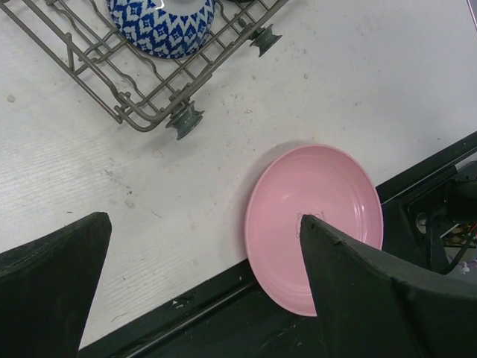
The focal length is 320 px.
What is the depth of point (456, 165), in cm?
52.5
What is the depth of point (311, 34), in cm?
43.2
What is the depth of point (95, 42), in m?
0.327
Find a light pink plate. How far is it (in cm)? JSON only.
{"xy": [316, 183], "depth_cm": 40.7}
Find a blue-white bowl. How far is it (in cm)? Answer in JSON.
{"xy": [165, 25], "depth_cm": 30.8}
